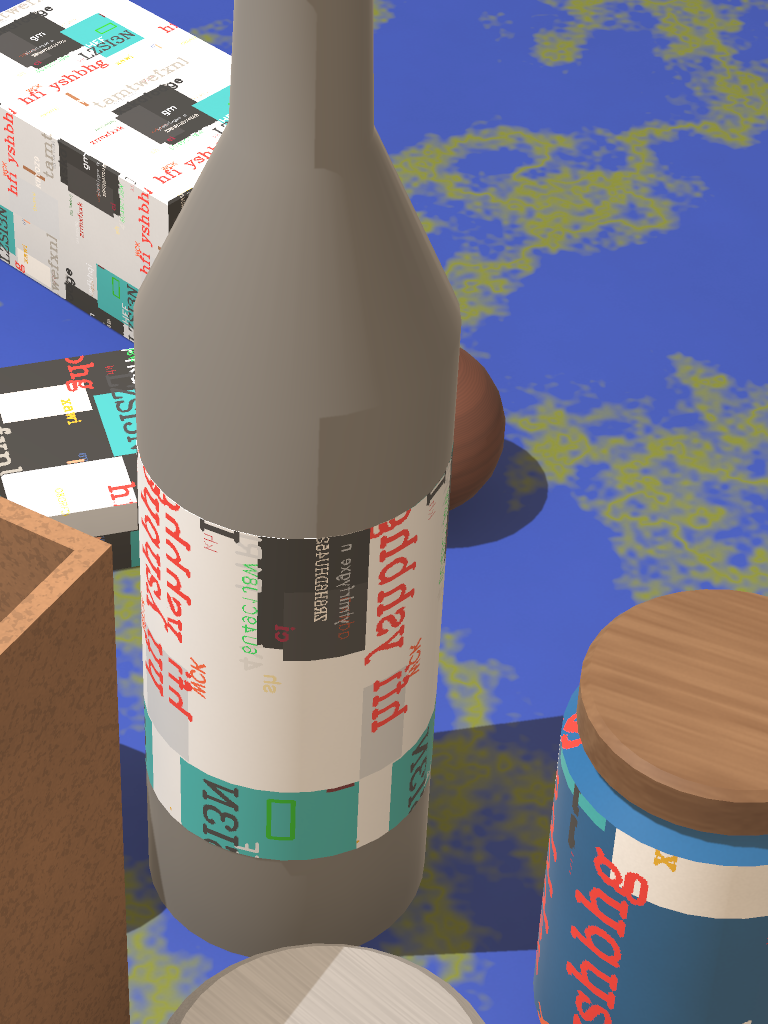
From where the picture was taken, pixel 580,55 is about 108.3 centimeters away.
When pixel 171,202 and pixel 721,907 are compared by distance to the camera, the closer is pixel 721,907.
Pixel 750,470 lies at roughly 89.6 centimeters from the camera.
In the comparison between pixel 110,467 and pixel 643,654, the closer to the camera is pixel 643,654.
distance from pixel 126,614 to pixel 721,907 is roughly 25.4 centimeters
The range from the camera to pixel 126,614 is 83.5 centimeters.
